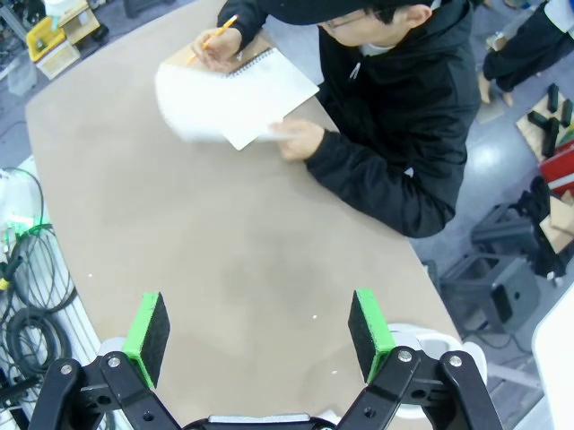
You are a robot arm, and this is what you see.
I'd like to know the distance between the spot at (139, 192) and the spot at (517, 100). In centimetres, please. Format: JSON -> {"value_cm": 227.6}
Where along the depth axis is the spot at (489, 318), counting from the camera? In centimetres, please. Format: JSON -> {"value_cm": 112.1}
Tell me how far it is between the spot at (234, 172) and the spot at (235, 217). In centimetres, please. Format: JSON -> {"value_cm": 8.3}
Can you tell how far the spot at (517, 100) is from the camera? In centimetres, please. Format: JSON -> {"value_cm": 169.8}
Compute the norm of the vector from the spot at (489, 318) to the spot at (423, 279). In centimetres, please. Format: JSON -> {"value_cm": 84.2}
Please report the distance between the lens and the spot at (423, 279). In centimetres, please. Format: JSON -> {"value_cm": 57.2}
